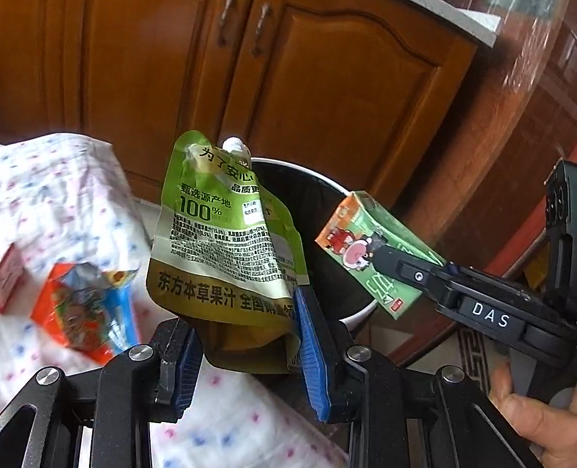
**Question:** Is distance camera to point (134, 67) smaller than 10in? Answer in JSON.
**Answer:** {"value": false}

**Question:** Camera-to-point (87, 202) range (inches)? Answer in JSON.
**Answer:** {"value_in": 9.5}

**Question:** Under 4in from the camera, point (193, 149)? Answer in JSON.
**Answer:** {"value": false}

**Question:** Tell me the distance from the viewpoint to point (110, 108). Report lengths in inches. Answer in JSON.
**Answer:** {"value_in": 25.9}

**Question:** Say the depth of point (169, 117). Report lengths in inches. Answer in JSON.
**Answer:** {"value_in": 26.2}

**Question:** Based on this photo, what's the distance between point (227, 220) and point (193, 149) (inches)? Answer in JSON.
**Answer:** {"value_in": 1.4}

